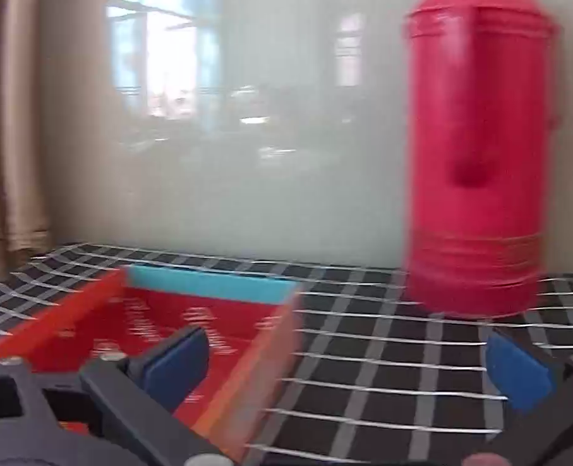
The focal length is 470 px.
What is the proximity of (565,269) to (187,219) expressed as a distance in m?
0.495

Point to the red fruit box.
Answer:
(159, 317)

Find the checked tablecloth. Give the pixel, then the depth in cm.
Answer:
(393,361), 34.4 cm

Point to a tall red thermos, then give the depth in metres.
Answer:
(478,146), 0.356 metres

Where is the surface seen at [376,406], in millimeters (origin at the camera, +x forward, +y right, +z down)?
(292, 57, 115)

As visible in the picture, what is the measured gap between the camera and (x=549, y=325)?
0.368m

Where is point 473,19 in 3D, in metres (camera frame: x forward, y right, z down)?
(0.314, 0.140, -0.164)

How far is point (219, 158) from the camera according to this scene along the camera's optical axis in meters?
0.605

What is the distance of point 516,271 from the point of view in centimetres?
38.8

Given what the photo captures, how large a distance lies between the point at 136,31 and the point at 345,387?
0.551 m

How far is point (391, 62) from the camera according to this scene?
508mm

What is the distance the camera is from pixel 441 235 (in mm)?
405

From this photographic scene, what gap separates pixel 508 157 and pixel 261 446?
0.976 ft

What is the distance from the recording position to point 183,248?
0.653 m

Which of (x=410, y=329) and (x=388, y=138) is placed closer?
(x=410, y=329)

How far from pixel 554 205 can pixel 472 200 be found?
181 mm

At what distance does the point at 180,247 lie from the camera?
65.3cm

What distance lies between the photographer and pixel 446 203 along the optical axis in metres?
0.394

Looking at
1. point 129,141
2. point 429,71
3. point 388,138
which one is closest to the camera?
point 429,71

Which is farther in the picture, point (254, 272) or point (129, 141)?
point (129, 141)
